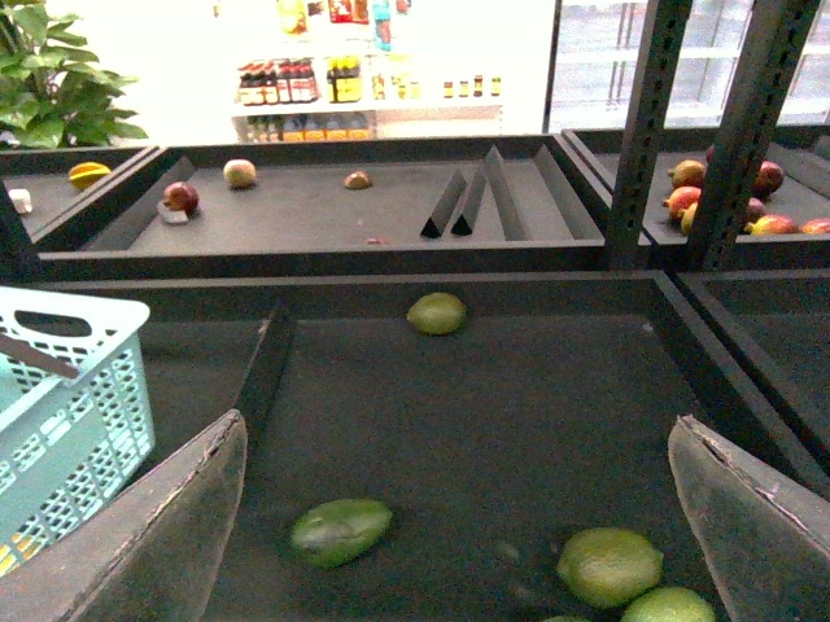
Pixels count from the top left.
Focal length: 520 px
The lemon near [610, 564]: left or right of the hand?
(a) right
(b) left
a
What forward distance along the approach axis separates the fingertips from the lemon near [610, 564]?
(a) 38 cm
(b) 20 cm
b
up or down in the picture so the gripper points at the lemon near [610, 564]
(a) down
(b) up
a
